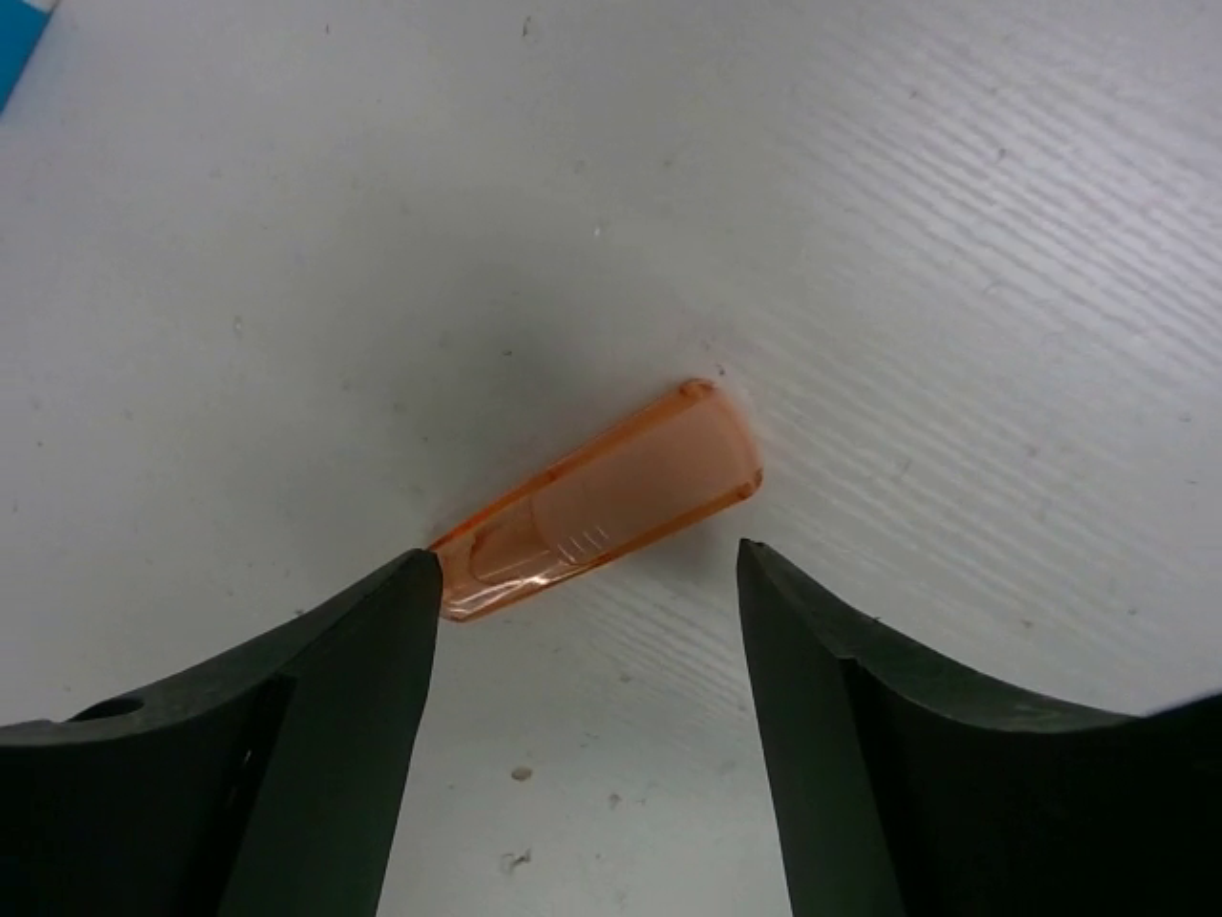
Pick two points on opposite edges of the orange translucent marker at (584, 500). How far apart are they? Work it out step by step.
Real span ≈ 2.5 cm
Edges: (563, 456), (614, 559)
Span in the image = √((614 - 563)² + (559 - 456)²) = 115 px
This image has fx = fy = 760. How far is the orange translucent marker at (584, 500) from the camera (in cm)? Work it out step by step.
Distance from the camera = focal length · real span / span in the image = 760 · 2.5 / 115 = 16.5 cm
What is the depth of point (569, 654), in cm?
18.2
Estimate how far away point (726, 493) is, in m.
0.156
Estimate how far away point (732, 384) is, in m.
0.160
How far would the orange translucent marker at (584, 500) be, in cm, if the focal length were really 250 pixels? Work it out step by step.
Distance from the camera = focal length · real span / span in the image = 250 · 2.5 / 115 = 5.4 cm
